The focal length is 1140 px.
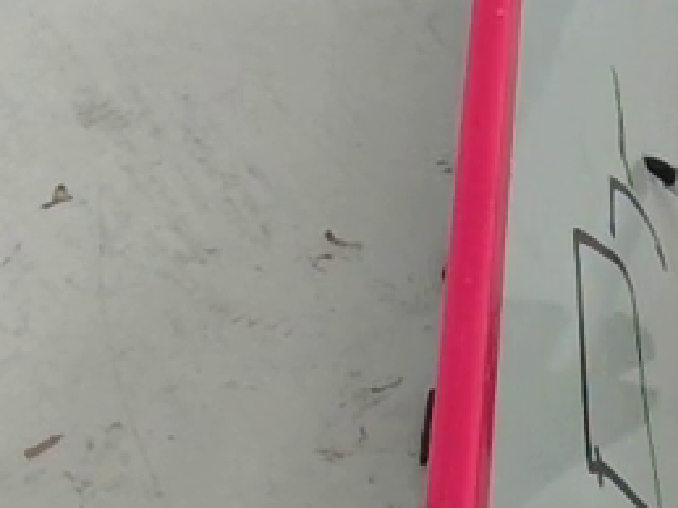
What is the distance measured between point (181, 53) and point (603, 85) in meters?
0.29

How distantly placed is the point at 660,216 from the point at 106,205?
0.25 m

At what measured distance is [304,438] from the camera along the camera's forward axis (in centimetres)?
38.2

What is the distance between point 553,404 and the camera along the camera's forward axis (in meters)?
0.14

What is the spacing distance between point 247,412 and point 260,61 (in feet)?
0.49

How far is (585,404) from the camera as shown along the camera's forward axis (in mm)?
152

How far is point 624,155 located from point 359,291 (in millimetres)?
228

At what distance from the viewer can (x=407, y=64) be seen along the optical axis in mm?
479

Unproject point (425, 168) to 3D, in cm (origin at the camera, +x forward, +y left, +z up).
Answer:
(45.2, -3.5, 3.3)

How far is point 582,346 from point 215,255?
0.884 feet

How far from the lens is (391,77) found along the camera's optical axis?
47.4 cm

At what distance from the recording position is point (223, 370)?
0.39 meters

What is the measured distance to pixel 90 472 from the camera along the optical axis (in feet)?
1.19

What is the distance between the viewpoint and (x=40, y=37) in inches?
17.74

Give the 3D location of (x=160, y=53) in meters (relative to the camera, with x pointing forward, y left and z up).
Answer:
(0.457, 0.063, 0.073)

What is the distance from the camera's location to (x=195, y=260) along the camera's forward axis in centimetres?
41.1

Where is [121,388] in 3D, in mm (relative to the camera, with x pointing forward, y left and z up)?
(381, 68, -44)
